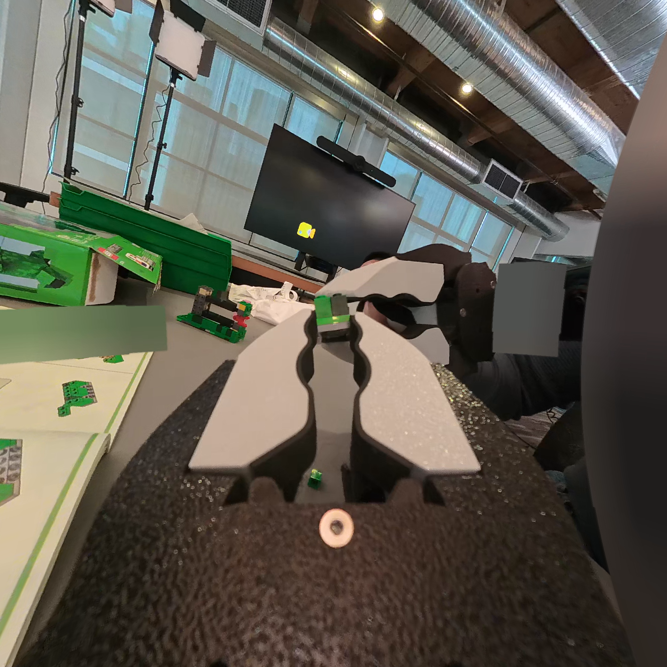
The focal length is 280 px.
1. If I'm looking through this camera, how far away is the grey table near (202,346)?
1.2 ft
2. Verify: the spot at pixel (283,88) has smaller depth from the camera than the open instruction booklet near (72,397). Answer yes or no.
no
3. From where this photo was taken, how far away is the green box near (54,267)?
1.0 ft
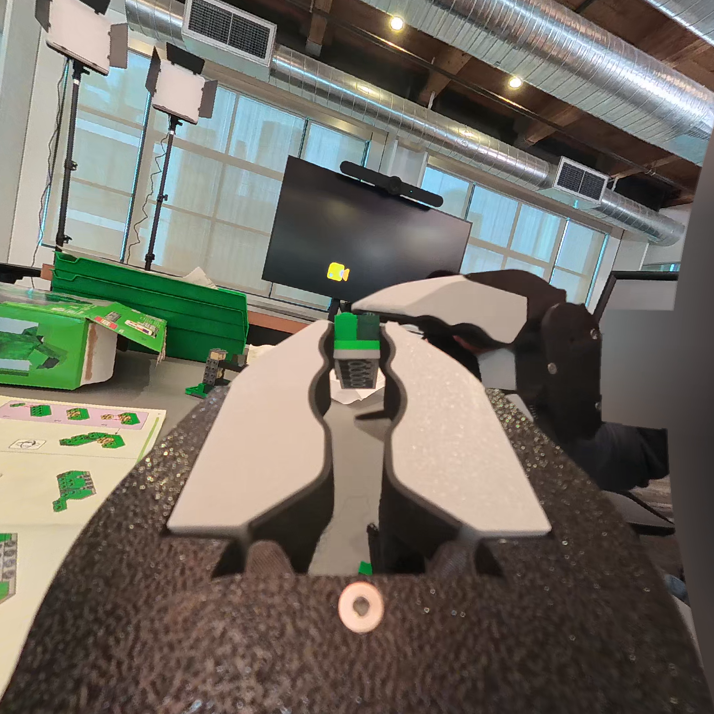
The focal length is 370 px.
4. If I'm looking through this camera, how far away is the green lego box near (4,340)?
1.1 ft
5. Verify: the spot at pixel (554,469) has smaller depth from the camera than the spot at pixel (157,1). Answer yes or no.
yes
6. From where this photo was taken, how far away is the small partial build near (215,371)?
1.5 ft
